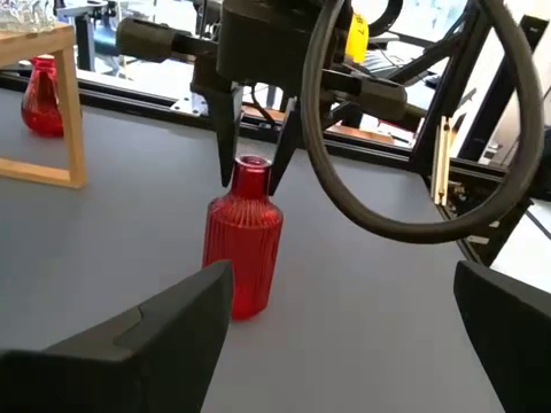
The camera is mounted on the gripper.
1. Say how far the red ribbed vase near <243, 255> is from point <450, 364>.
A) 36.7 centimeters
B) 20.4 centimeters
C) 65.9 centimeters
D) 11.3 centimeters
B
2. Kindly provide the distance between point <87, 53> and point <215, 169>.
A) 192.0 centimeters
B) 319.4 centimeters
A
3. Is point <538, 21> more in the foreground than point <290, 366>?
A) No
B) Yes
A
